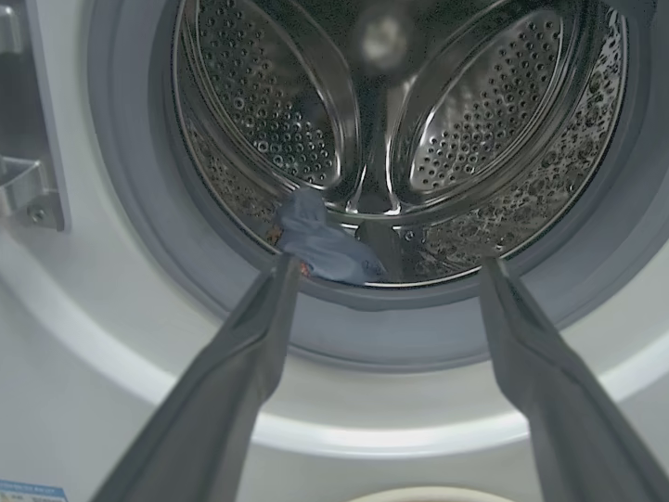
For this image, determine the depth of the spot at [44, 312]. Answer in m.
0.313 m.

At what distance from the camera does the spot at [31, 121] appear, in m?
0.244 m.

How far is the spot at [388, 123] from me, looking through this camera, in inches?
24.4 in.

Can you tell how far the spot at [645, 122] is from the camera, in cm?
24.2 cm.

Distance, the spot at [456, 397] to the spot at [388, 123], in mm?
387 mm.

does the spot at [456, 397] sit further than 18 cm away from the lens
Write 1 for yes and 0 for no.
1

